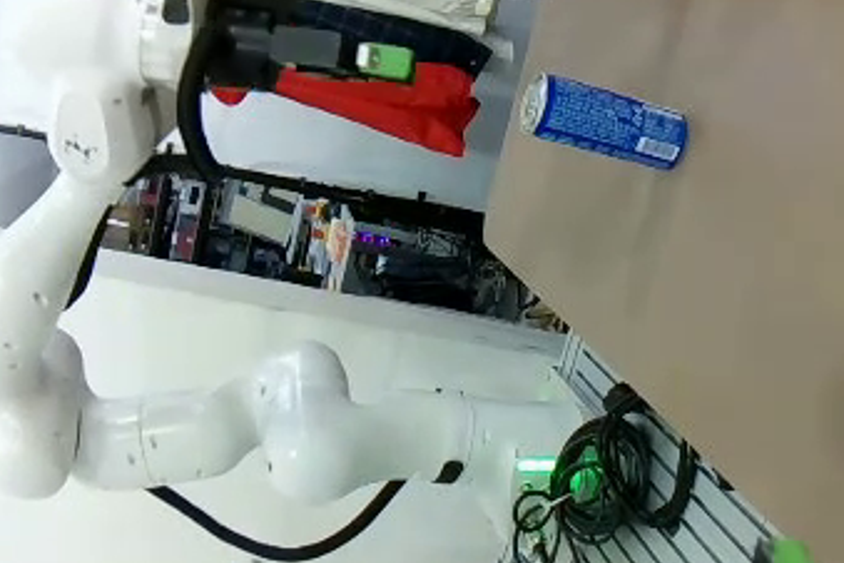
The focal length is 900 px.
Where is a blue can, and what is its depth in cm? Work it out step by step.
Pixel: (571, 113)
Edges: (524, 100), (686, 143)
Span in the image = sqrt((686 - 524)^2 + (143 - 100)^2) = 168 px
Actual span: about 13.9 cm
Depth = focal length * actual span / span in the image = 900 * 13.9 / 168 = 74.5 cm
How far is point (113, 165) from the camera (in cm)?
68.4
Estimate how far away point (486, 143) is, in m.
2.67
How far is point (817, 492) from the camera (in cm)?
51.2
